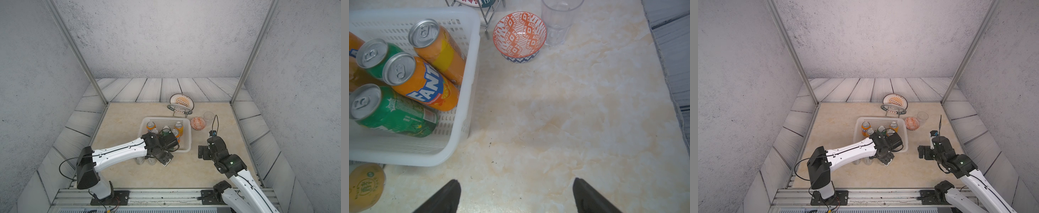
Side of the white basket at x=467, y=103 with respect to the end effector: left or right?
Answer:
Left.
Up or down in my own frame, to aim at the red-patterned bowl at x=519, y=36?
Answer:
Up.
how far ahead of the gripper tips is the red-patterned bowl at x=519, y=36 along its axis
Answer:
28.7 centimetres.
